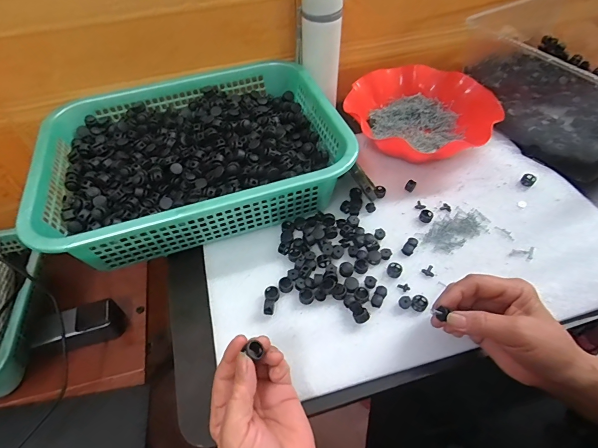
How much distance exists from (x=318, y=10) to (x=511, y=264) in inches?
16.94

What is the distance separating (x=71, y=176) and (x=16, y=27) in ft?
0.664

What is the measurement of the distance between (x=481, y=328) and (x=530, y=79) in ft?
1.939

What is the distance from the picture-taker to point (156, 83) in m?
0.573

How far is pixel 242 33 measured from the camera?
1.807 feet

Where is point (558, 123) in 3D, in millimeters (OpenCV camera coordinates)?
(441, -171, 609)

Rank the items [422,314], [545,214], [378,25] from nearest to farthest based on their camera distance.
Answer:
1. [422,314]
2. [545,214]
3. [378,25]

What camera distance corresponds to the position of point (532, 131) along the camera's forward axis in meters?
0.561

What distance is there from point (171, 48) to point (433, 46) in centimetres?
49.0

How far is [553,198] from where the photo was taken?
49.3 centimetres

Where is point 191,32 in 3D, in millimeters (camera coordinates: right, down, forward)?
(-163, -289, 537)

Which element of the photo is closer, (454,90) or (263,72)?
(263,72)

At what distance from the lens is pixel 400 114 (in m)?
0.617

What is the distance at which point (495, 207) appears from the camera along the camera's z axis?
494 millimetres

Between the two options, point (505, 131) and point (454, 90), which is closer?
point (505, 131)

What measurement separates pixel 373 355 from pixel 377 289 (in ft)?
0.248

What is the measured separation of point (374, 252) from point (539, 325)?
0.186 m

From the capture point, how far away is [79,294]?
2.044 feet

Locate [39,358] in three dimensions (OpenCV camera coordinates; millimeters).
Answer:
(-430, 224, 590)

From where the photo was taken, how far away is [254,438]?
0.883ft

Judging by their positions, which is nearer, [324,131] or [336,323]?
[336,323]

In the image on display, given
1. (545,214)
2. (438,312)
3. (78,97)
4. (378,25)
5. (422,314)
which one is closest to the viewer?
(438,312)

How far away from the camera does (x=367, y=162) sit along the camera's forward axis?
544 mm
